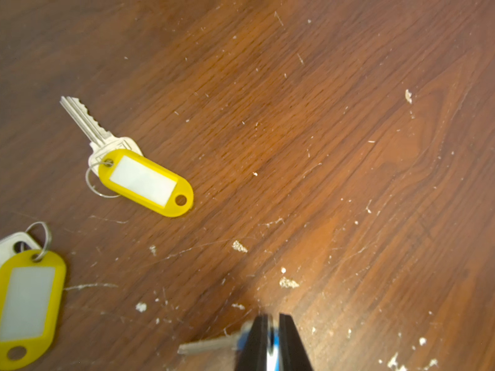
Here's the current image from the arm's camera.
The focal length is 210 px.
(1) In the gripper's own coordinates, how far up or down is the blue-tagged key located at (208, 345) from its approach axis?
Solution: Down: 2.6 cm
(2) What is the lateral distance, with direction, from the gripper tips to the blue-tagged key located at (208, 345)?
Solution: Left: 3.1 cm
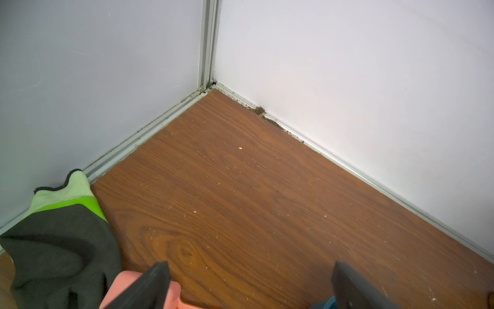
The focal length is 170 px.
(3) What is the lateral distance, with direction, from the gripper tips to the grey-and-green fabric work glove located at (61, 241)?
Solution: Left: 24.4 cm
